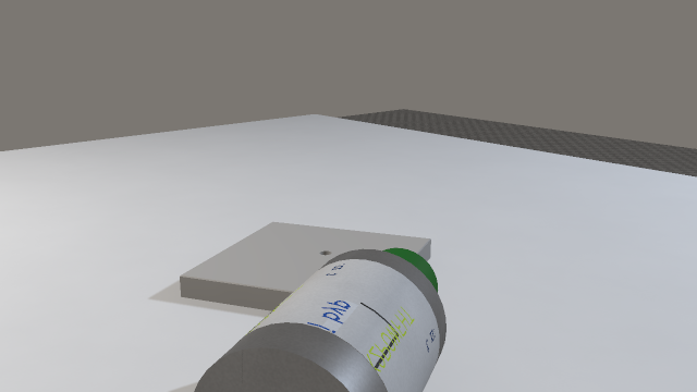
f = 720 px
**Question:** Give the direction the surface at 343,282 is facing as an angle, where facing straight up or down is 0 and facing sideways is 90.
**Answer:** 1°

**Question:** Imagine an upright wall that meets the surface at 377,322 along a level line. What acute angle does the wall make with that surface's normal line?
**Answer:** 36°

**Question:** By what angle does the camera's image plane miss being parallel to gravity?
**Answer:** 14°

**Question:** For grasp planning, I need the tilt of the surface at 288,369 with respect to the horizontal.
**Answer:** 90°

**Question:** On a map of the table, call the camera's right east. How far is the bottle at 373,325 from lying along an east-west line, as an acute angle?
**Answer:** 71°

